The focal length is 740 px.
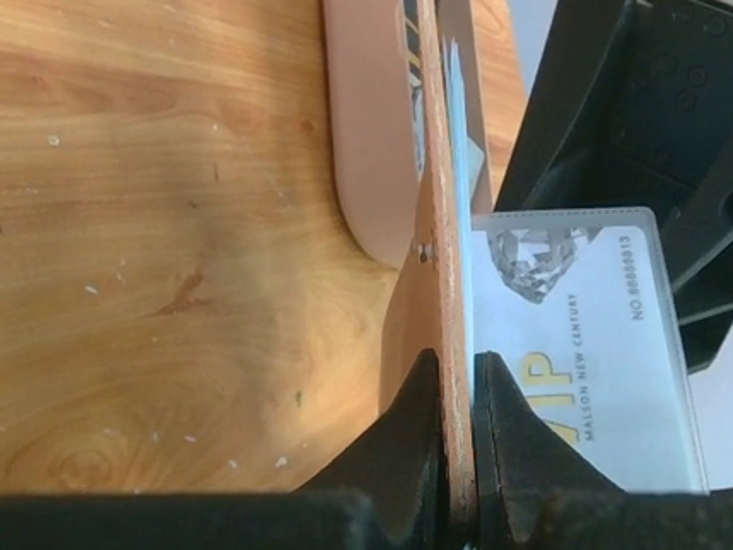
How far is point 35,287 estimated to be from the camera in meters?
0.193

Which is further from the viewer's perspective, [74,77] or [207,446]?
[207,446]

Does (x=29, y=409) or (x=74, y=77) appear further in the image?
(x=74, y=77)

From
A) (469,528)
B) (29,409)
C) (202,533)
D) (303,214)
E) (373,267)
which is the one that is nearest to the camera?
(202,533)

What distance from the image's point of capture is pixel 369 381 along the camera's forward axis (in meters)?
0.334

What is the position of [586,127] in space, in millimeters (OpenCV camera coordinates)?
(64, -43, 209)

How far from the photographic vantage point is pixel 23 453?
184 mm

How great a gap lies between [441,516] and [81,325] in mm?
142

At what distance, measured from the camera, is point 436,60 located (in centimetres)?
12.9

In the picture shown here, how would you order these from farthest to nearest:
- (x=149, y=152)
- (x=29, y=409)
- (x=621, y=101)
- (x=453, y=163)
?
(x=149, y=152), (x=621, y=101), (x=29, y=409), (x=453, y=163)

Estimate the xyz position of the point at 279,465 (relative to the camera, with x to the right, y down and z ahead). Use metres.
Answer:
(-0.030, 0.067, 0.266)

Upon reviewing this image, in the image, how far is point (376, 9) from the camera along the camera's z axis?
0.325 m

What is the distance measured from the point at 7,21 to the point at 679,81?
0.178m

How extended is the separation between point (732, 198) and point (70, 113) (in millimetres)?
180

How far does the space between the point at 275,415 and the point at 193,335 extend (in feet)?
0.158

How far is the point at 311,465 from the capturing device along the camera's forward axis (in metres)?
0.284

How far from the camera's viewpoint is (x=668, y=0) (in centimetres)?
19.5

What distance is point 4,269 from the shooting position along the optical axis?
18.8cm

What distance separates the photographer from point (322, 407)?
0.297 metres

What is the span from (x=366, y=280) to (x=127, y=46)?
0.493ft

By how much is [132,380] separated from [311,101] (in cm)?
15.9

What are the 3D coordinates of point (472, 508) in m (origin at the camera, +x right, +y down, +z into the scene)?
(0.013, 0.028, 0.088)

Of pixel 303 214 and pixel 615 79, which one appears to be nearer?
pixel 615 79
